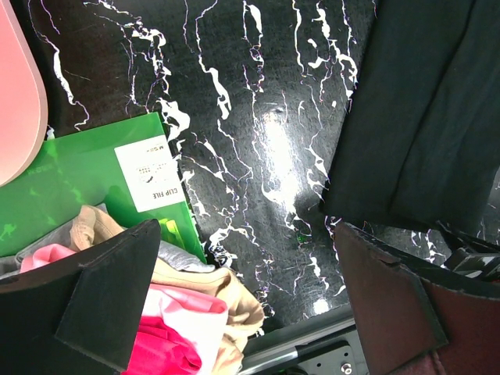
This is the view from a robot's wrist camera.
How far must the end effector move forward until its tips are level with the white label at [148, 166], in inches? 5.4
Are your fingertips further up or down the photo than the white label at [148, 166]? down
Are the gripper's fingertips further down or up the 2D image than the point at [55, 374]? up
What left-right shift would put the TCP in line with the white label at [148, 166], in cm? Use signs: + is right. -10.3
